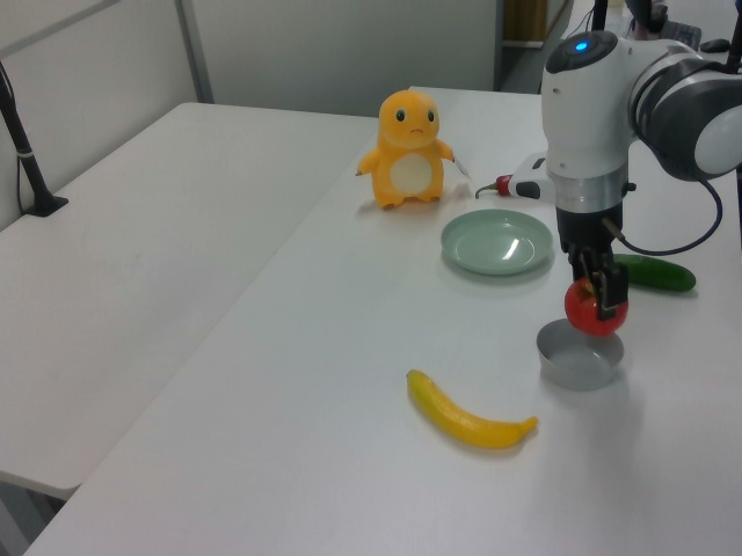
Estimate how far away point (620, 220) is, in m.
0.823
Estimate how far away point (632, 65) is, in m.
0.710
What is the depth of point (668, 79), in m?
0.688
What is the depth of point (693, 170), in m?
0.675
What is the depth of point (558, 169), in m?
0.774
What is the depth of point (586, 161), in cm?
74.9
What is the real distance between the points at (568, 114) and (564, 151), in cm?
4.9
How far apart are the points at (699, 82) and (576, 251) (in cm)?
28.5
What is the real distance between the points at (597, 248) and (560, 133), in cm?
16.3
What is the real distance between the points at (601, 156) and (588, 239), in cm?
11.3
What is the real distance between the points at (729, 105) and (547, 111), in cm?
17.1
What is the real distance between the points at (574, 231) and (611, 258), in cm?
5.9
